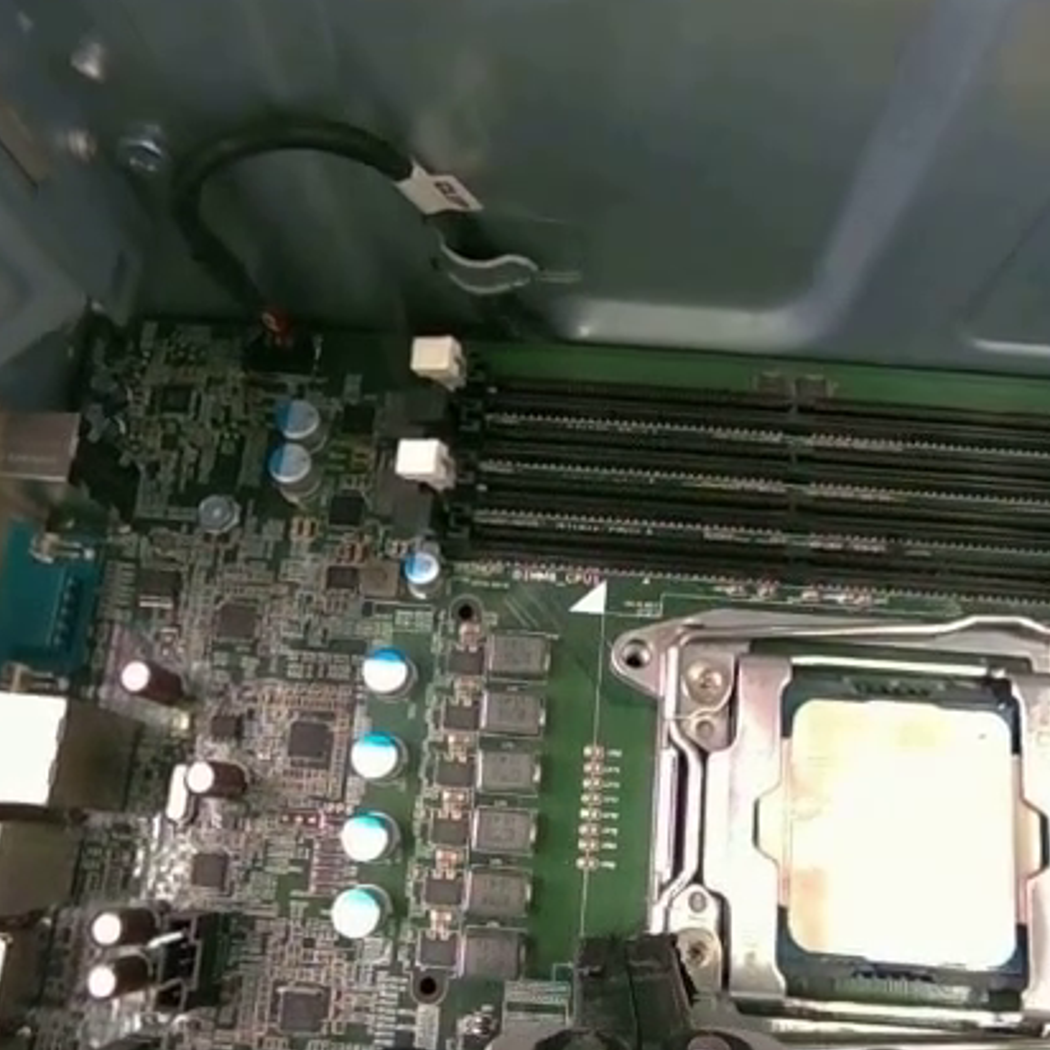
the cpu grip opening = 44 millimetres
